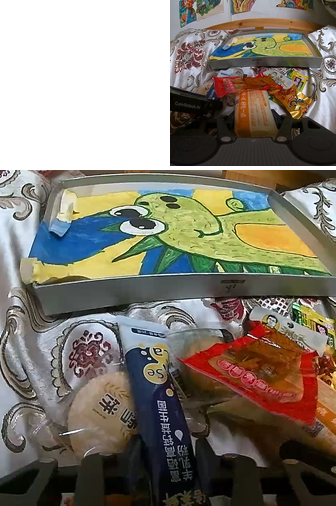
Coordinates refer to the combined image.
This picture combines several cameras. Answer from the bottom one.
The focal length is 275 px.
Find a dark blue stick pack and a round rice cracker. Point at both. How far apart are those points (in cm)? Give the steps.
Dark blue stick pack: at (166, 419), depth ≈ 15.8 cm
Round rice cracker: at (102, 416), depth ≈ 15.7 cm
Difference in the image plane ≈ 3.8 cm
Depth difference = 15.8 - 15.7 = 0.1 cm
Straight-line distance = √(difference in the image plane² + depth difference²) = √(3.8² + 0.1²) = 3.8 cm
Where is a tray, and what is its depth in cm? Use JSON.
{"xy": [192, 291], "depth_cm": 23.2}
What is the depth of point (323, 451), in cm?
13.6
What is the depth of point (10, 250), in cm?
19.5
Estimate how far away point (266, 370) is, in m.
0.17
